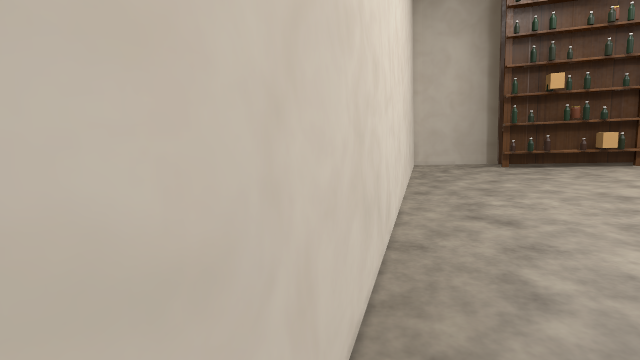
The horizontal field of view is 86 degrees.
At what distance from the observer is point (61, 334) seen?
0.773ft

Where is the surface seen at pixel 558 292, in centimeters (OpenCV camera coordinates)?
(101.5, 47.9, 146.9)

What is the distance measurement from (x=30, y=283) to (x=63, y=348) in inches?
2.15

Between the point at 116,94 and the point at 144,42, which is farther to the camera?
the point at 144,42

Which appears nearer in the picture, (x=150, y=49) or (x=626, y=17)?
(x=150, y=49)

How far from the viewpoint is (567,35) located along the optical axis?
206.18 inches

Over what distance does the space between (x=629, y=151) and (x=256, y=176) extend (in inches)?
264.77

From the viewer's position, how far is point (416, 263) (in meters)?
1.852

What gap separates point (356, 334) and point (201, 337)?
95.0cm

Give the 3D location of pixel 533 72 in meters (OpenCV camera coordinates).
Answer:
(3.363, -1.693, 5.436)

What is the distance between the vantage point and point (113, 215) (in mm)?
275

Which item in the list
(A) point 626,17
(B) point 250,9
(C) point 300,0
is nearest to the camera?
(B) point 250,9

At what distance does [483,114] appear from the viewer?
6.224 metres

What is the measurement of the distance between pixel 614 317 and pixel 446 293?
0.580 m

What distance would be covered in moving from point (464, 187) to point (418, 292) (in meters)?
2.847

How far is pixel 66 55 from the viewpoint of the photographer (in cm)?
23.9

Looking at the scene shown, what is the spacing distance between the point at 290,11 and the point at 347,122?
1.614 feet

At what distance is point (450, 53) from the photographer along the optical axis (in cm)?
623.7

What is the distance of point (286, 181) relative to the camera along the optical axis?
24.17 inches

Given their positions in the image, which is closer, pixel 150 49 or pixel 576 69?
pixel 150 49

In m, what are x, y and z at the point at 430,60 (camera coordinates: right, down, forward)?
(2.034, -2.200, 6.351)

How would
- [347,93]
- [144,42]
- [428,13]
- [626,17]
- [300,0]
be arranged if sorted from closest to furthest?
[144,42]
[300,0]
[347,93]
[626,17]
[428,13]

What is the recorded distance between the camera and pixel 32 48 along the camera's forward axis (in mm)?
219
